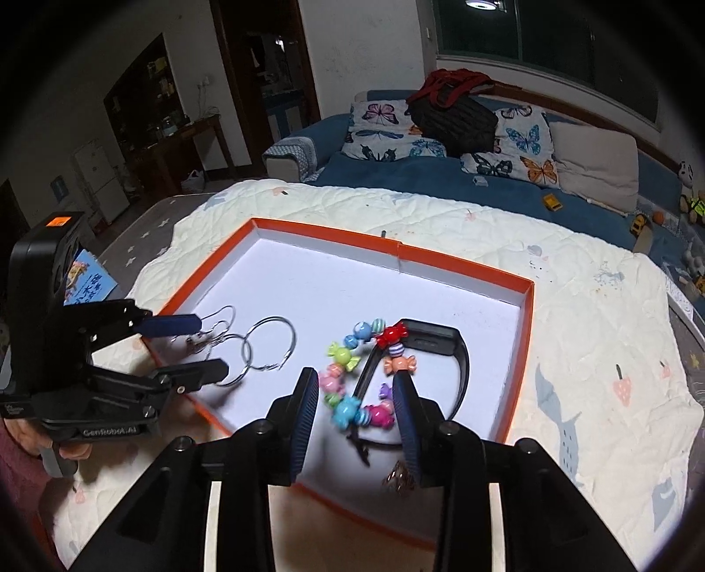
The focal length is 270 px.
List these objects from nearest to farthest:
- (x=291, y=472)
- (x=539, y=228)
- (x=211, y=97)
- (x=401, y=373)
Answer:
(x=291, y=472) < (x=401, y=373) < (x=539, y=228) < (x=211, y=97)

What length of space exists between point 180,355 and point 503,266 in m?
0.312

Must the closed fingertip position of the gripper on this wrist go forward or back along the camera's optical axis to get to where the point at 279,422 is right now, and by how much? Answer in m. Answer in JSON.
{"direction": "back", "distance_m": 0.047}

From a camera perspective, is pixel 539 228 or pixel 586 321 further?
pixel 539 228

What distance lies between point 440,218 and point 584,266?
0.576 ft

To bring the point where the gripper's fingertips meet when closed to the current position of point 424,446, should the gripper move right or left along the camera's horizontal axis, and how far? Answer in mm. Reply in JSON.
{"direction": "right", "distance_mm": 20}

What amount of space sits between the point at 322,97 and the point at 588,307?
2.017 meters

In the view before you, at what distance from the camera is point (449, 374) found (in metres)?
0.167

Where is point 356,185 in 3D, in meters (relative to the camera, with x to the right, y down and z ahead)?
(0.012, -0.511, 1.094)

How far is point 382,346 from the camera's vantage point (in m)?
0.166

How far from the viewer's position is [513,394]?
0.129 metres

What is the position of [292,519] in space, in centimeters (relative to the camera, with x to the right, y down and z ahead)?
(-3.7, 12.9, 12.2)

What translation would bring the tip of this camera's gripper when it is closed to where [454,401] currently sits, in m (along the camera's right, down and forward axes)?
(0.063, 0.024, 0.026)

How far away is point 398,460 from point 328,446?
4.3 centimetres

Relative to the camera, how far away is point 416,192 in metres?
0.999

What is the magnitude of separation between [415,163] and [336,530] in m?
1.372

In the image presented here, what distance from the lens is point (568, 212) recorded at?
0.835 m

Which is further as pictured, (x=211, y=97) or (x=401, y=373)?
(x=211, y=97)

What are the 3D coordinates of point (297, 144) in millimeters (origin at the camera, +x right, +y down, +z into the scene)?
(-261, -744, 1088)

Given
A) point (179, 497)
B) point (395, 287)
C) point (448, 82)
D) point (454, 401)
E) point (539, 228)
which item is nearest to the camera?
point (179, 497)

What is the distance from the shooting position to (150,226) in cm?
45.6

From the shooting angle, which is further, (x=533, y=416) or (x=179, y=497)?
(x=533, y=416)

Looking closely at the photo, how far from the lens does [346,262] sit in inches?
9.96

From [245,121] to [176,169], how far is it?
2.919 ft

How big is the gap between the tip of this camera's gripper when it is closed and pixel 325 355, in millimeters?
69

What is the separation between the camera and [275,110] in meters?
2.326

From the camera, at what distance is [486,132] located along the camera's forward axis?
1.024m
